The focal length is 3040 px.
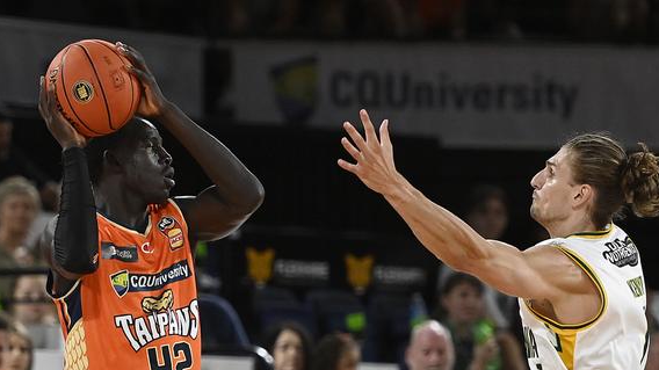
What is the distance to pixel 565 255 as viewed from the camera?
947cm

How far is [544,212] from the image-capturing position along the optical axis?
9829 mm

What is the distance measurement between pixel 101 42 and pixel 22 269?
19.2 ft

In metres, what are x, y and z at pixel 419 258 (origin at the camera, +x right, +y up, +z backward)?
(0.63, -0.51, -21.33)

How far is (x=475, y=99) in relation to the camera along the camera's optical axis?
26757 millimetres

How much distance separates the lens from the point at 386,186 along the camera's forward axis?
910 centimetres

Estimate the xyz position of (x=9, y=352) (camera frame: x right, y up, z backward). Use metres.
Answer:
(-1.60, -0.83, -15.20)

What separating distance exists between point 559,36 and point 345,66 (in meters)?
2.04

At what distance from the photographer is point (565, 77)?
2663cm

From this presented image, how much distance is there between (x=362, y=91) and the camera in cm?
2677

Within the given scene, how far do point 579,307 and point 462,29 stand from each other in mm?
18038

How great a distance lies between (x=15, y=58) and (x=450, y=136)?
14.9 feet

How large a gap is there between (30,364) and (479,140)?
466 inches

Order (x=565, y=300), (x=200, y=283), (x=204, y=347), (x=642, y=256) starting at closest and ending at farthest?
(x=565, y=300)
(x=204, y=347)
(x=200, y=283)
(x=642, y=256)

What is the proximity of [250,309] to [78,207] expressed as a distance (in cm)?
1097

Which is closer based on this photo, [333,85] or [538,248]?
[538,248]

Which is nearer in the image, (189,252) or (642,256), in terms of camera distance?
(189,252)

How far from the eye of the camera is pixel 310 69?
2679 centimetres

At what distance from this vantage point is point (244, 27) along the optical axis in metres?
27.2

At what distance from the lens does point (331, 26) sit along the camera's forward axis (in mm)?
27164

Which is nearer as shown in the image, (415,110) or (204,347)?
(204,347)

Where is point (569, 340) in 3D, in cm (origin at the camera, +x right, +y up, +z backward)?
(75, -48, -948)

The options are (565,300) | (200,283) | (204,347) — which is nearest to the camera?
(565,300)
